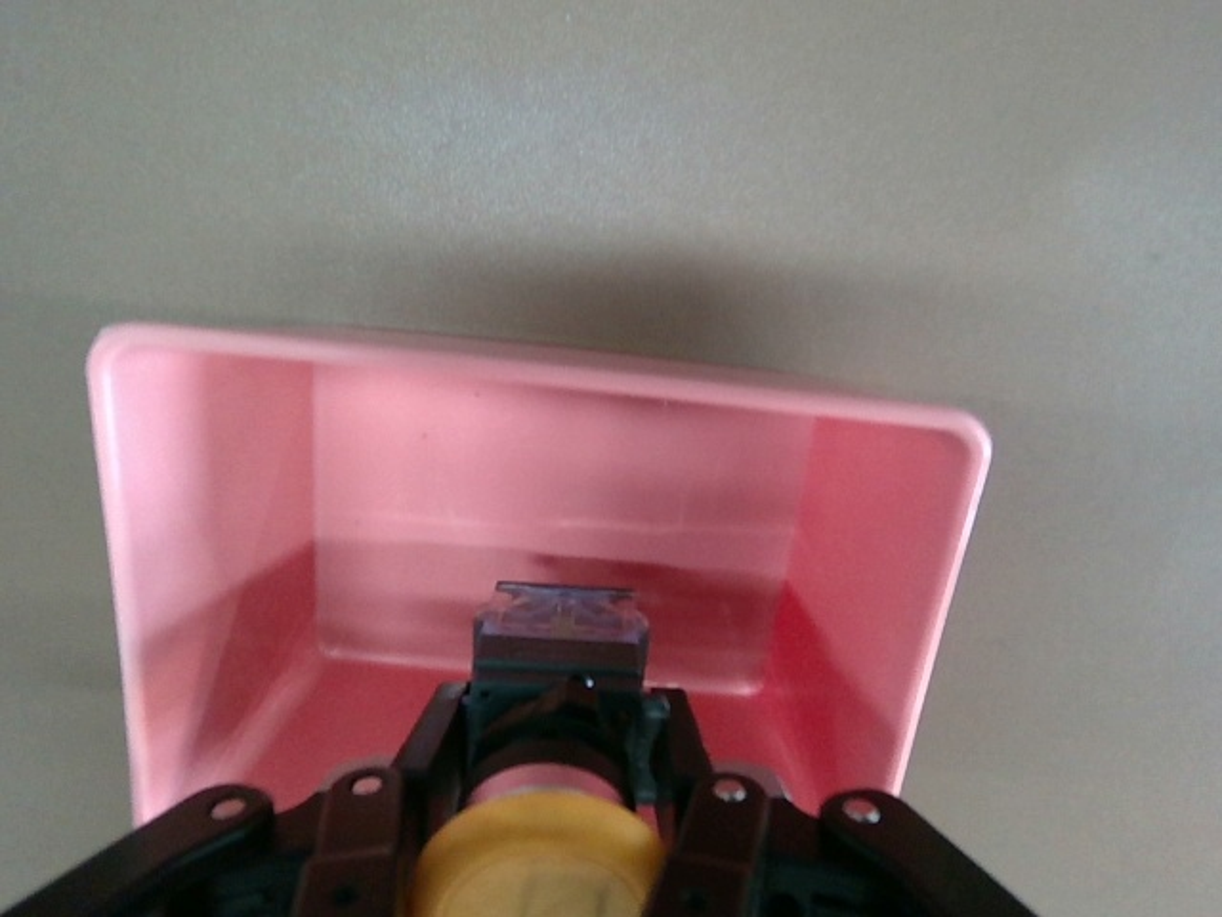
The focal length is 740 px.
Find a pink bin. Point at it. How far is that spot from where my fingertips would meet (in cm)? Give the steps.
Where the fingertips would meet: pixel (567, 730), depth ~ 16.4 cm
Pink bin: pixel (319, 495), depth ~ 19.2 cm
Forward = object depth - fingertip depth = 19.2 - 16.4 = 2.8 cm
Right of the fingertips ~ -6.6 cm
Down from the fingertips ~ -5.1 cm
Total distance = sqrt(forward**2 + right**2 + down**2) = sqrt(2.8**2 + (-6.6)**2 + (-5.1)**2) = 8.8 cm
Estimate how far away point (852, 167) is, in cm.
17.4
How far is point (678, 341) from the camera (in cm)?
18.4
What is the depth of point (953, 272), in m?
0.181
